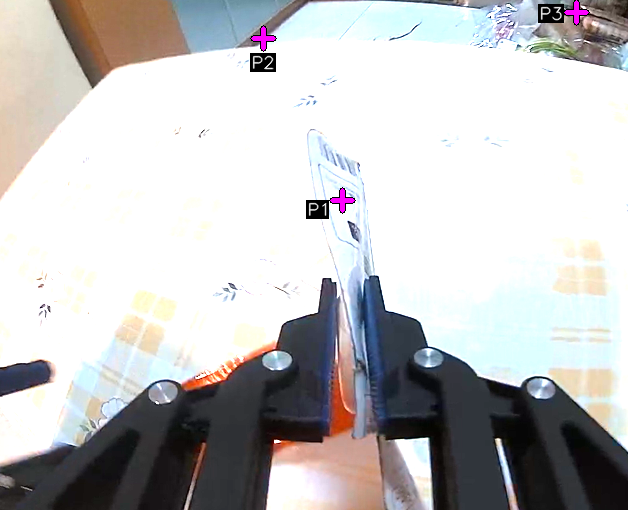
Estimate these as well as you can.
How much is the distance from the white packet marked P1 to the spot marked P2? 174.1 centimetres
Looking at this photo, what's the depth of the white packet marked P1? 12.5 centimetres
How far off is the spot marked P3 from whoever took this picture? 84.2 centimetres
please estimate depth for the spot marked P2 151.9 centimetres
